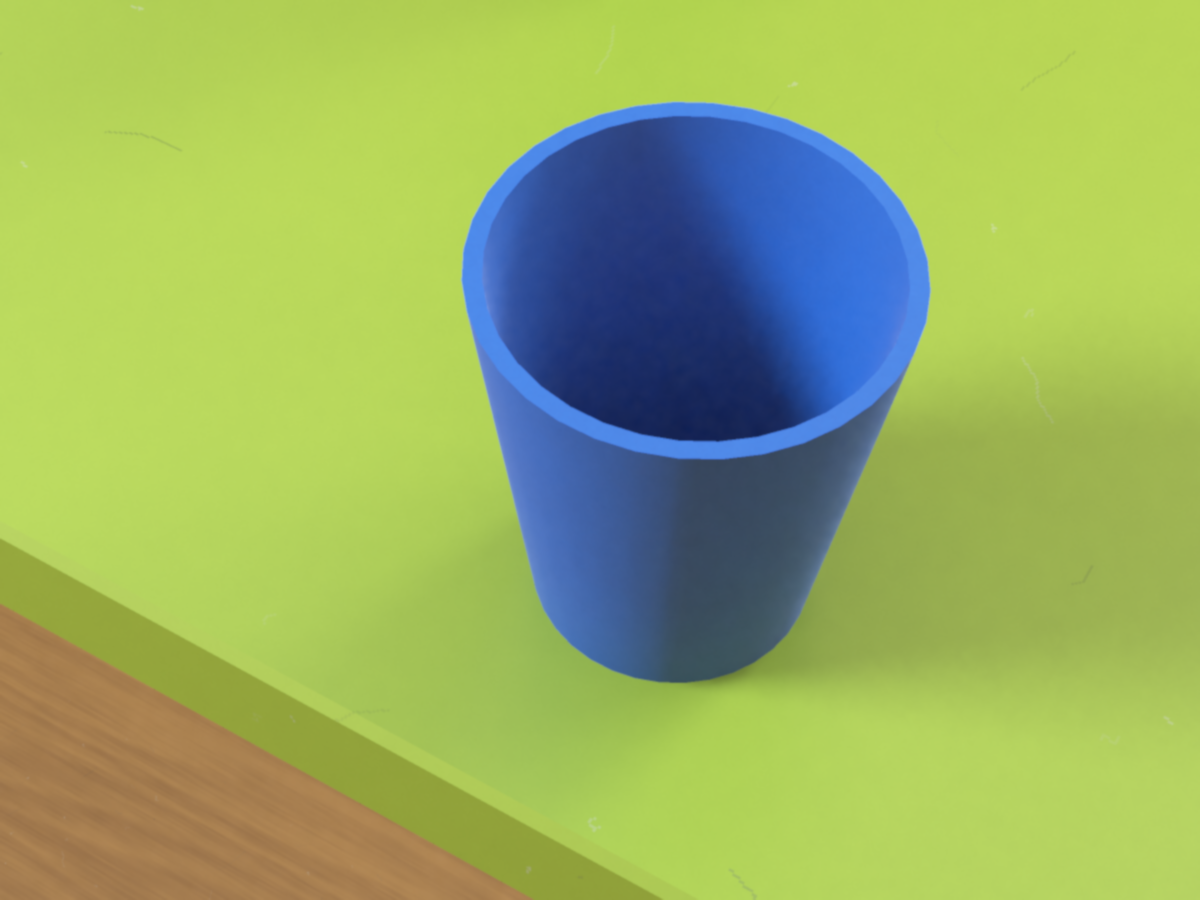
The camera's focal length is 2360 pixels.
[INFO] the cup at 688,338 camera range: 15.7 inches
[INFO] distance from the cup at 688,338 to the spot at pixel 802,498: 2.4 inches
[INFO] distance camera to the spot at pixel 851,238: 14.4 inches
